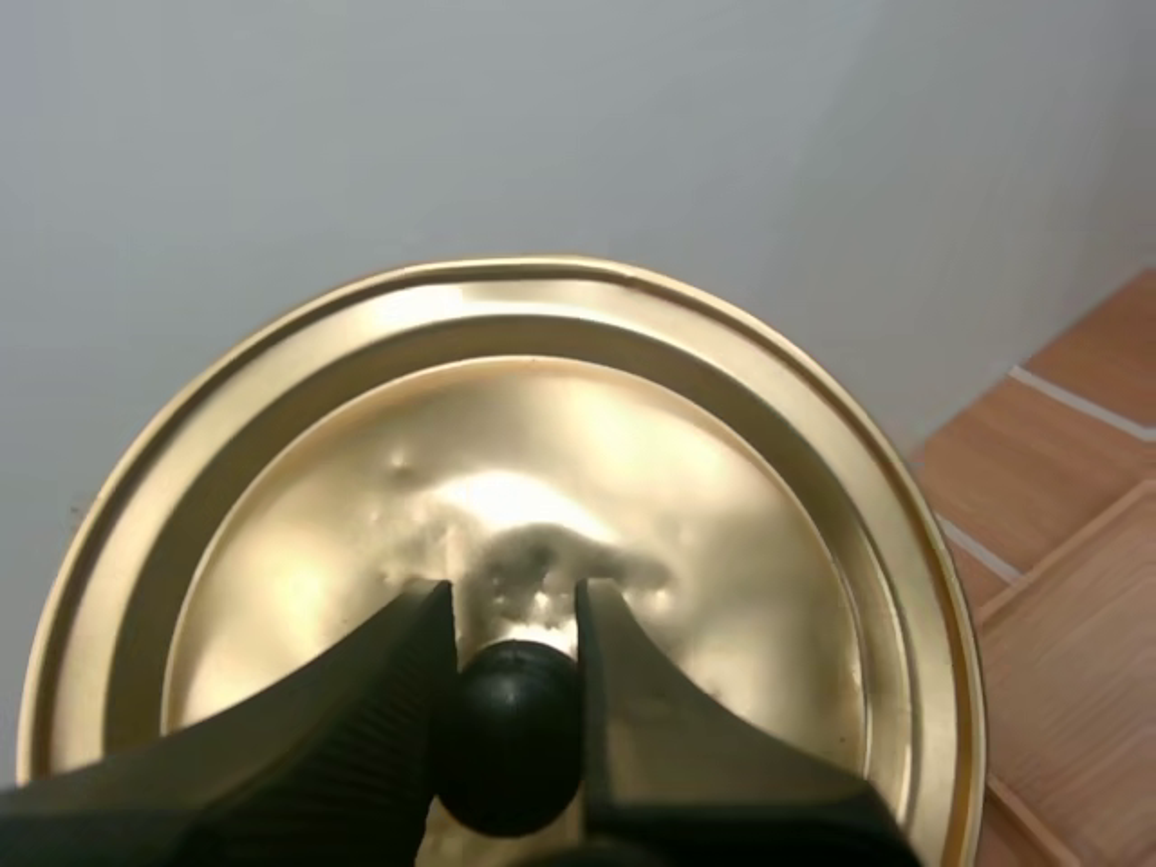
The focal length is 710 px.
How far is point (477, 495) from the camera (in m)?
0.14
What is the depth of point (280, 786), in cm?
6.0
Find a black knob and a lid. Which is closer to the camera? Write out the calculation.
Black knob: pixel (508, 723), depth: about 10.8 cm
Lid: pixel (512, 428), depth: about 14.4 cm
Comparison: 10.8 < 14.4
Answer: black knob
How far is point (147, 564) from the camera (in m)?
0.13
